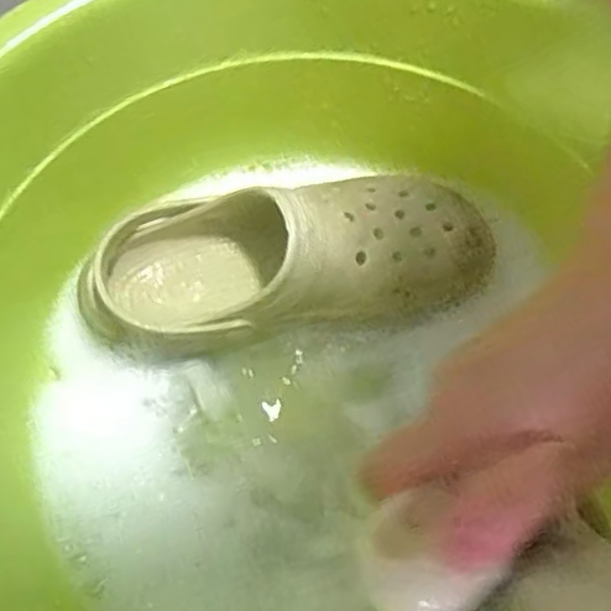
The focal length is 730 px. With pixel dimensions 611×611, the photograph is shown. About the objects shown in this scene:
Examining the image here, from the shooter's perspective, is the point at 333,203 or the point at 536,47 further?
the point at 333,203

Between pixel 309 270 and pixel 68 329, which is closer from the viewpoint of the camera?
pixel 309 270

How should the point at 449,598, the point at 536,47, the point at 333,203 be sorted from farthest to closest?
the point at 333,203, the point at 536,47, the point at 449,598

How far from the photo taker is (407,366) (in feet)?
1.544

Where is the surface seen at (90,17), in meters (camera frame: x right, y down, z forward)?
(-0.118, -0.158, 0.390)

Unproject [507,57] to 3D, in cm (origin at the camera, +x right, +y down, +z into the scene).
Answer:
(11.9, -14.6, 42.4)

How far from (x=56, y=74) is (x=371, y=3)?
18.8 cm

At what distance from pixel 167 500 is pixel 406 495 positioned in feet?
0.690

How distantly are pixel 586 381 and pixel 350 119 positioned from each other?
0.296 m

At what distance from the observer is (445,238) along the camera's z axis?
0.459 m

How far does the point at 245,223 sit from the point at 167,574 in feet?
0.740

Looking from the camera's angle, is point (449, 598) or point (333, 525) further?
point (333, 525)

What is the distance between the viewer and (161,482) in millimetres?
434

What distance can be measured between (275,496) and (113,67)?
10.67 inches

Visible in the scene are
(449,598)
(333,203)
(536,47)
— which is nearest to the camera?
(449,598)

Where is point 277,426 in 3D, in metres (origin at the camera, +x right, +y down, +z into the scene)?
(-0.017, 0.074, 0.456)

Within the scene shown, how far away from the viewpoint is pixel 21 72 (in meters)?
0.381

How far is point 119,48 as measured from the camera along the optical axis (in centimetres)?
41.5

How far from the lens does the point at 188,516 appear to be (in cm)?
42.8

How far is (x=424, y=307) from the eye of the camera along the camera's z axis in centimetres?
46.4

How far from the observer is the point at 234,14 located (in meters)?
0.427

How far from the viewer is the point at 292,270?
16.33 inches

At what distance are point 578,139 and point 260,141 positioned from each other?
20.6cm
